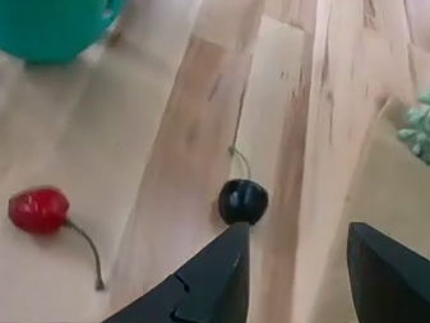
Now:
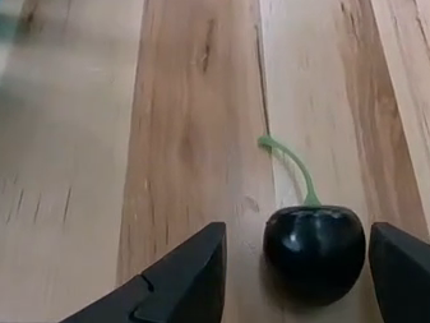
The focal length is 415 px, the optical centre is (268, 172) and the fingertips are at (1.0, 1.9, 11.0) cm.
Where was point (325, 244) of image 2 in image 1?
[251, 197]
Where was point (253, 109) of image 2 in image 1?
[230, 129]
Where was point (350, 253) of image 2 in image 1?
[260, 206]
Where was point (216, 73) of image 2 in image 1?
[215, 103]
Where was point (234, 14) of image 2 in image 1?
[233, 75]
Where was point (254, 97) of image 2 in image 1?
[232, 123]
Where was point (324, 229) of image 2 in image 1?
[252, 194]
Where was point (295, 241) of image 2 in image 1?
[236, 196]
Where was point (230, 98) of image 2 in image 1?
[219, 119]
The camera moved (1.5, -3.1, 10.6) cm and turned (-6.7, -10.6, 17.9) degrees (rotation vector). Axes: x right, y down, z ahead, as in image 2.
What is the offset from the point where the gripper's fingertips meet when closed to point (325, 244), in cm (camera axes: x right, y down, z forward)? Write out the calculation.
Same point in image 1: (251, 197)
Lens distortion: small
Without the rotation = (251, 197) rotated by (6.7, 10.6, -17.9) degrees = (328, 141)
Shift in y = 141 - 244 = -103 px
Pixels from centre = 141 - 172 = -31 px
Depth = (focal length * move down - pixels from centre * move ahead) / shift = (415 * (-3.1) - (-31) * 10.6) / (-103) = (-1286.5 - (-328.6)) / (-103) = -957.9 / (-103) = 9.3 cm
Right of the camera = (x - centre x) * depth / focal length = (325 - 268) * 9.3 / 415 = 1.3 cm
Down from the camera = (y - centre y) * depth / focal length = (244 - 172) * 9.3 / 415 = 1.6 cm
From the fingertips = (right, down, depth) - fingertips = (1.3, 1.6, 9.3) - (1.0, 1.9, 11.0) = (0.3, -0.3, -1.7) cm
Is that point where the fingertips would close? yes
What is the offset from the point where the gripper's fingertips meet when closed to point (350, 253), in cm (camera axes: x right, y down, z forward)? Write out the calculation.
Same point in image 1: (260, 206)
Lens distortion: small
Without the rotation = (260, 206) rotated by (6.7, 10.6, -17.9) degrees = (340, 147)
Shift in y = 147 - 253 = -106 px
Pixels from centre = 147 - 172 = -25 px
Depth = (focal length * move down - pixels from centre * move ahead) / shift = (415 * (-3.1) - (-25) * 10.6) / (-106) = (-1286.5 - (-265)) / (-106) = -1021.5 / (-106) = 9.6 cm
Right of the camera = (x - centre x) * depth / focal length = (350 - 268) * 9.6 / 415 = 1.9 cm
Down from the camera = (y - centre y) * depth / focal length = (253 - 172) * 9.6 / 415 = 1.9 cm
From the fingertips = (right, down, depth) - fingertips = (1.9, 1.9, 9.6) - (1.0, 1.9, 11.0) = (0.9, 0.0, -1.4) cm
Is that point where the fingertips would close? yes
